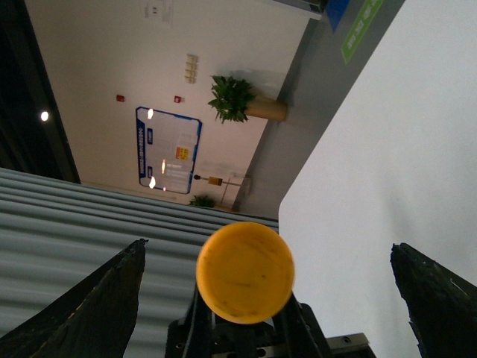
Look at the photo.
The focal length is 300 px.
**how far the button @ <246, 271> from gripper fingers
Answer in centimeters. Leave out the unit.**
1.6

